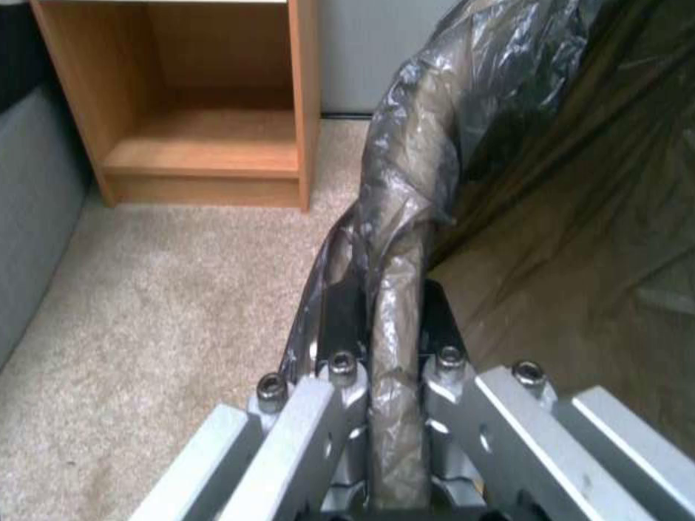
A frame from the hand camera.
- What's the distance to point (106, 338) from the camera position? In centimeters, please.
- 51.2 centimeters
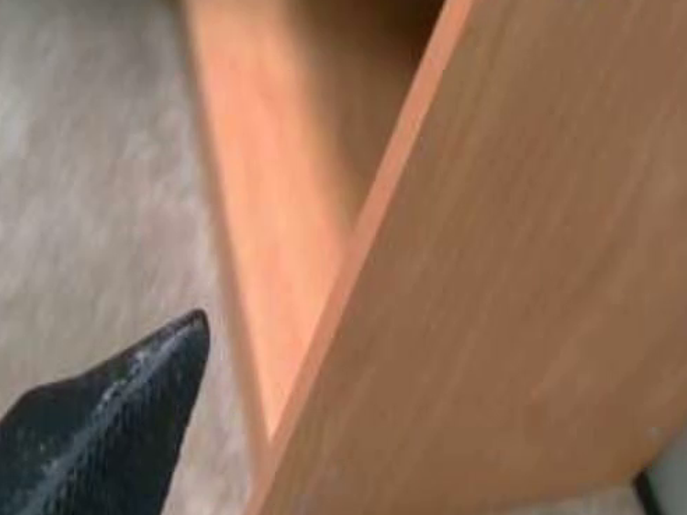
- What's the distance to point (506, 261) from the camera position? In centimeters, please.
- 27.6 centimeters
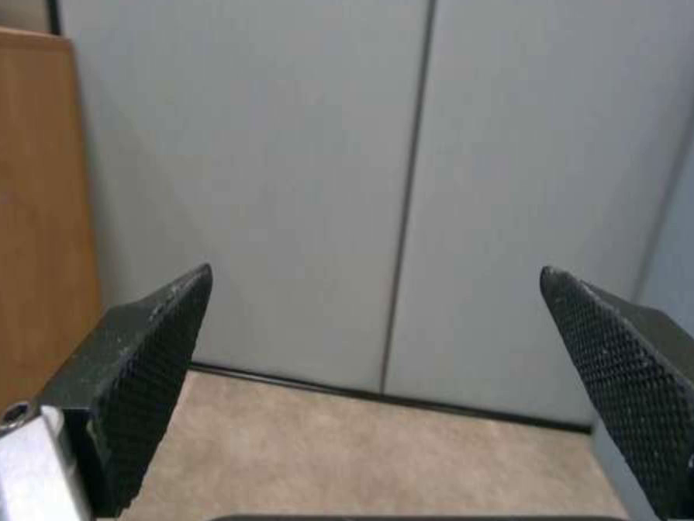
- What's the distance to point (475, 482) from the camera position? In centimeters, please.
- 62.0 centimeters
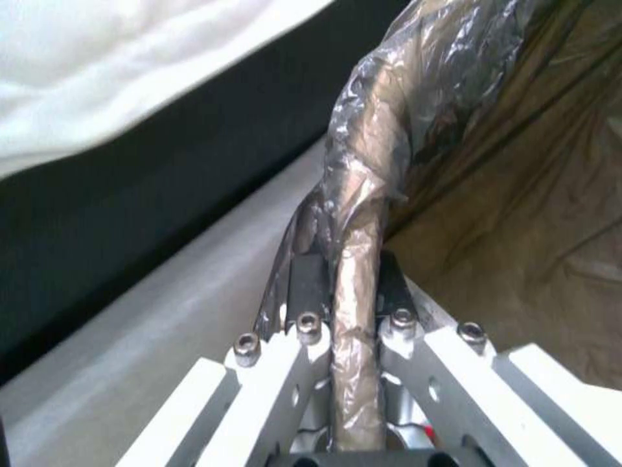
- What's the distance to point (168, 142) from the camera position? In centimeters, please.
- 24.5 centimeters
